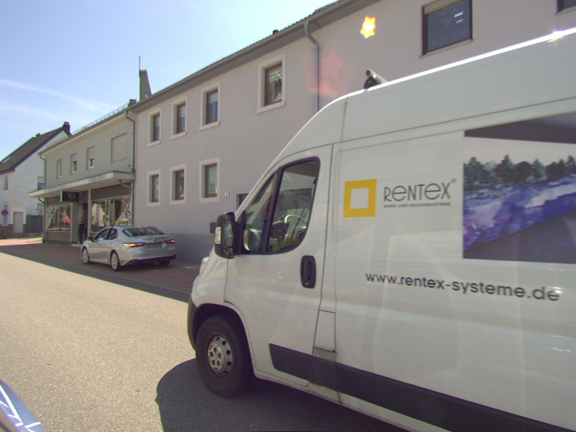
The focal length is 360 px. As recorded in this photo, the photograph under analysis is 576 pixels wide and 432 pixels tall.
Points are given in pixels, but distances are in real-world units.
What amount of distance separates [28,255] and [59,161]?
383 inches

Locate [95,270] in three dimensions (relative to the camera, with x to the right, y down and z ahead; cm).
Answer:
(-646, 180, 1209)

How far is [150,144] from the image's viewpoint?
16.1 metres

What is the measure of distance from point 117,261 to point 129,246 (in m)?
0.68

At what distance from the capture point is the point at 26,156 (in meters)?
38.2

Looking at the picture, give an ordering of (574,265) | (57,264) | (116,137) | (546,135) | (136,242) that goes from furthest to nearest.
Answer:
(116,137)
(57,264)
(136,242)
(546,135)
(574,265)

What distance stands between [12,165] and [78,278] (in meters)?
36.7

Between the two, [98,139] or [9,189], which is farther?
[9,189]

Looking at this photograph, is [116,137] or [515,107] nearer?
[515,107]

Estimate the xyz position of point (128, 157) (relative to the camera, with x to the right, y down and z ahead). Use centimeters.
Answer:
(-791, -282, 1781)

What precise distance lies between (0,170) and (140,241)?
127ft

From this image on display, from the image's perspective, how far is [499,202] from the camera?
1.76 m

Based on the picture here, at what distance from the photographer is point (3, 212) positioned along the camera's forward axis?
37.4 m

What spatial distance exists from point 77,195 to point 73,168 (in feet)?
9.12

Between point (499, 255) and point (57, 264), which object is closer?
point (499, 255)

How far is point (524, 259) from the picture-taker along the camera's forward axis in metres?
1.65

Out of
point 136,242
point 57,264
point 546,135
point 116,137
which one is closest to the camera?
point 546,135

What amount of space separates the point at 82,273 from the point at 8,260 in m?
7.06

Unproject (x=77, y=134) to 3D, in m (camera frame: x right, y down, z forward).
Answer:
(-13.46, -5.11, 23.01)

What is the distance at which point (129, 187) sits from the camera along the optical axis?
17831 millimetres

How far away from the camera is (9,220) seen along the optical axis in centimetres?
3748

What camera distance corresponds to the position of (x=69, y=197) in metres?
21.8

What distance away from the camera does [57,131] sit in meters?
40.8
